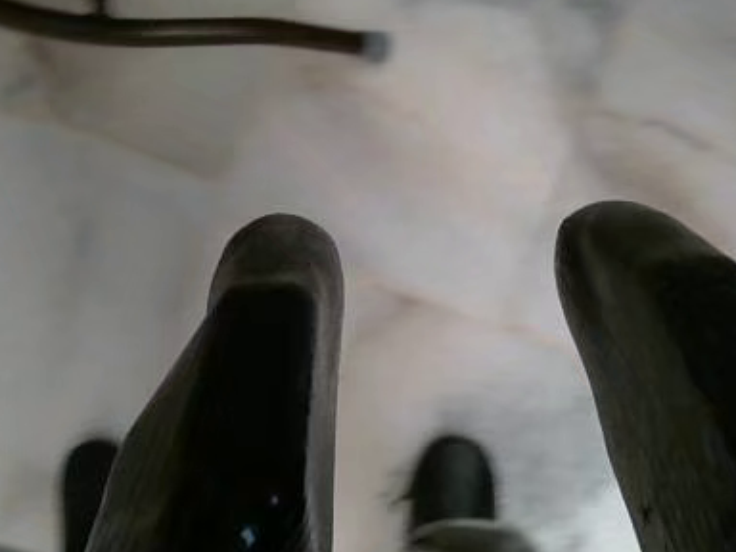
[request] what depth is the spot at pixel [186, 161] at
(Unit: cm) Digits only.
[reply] 66.5
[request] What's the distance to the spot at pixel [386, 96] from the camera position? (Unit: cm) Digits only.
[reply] 65.4
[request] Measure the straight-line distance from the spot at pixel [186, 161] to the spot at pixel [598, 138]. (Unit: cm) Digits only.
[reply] 34.9
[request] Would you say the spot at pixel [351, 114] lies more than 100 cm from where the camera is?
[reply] no
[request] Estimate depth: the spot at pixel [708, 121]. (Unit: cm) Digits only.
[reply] 63.9
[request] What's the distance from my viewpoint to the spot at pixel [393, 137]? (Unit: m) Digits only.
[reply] 0.651
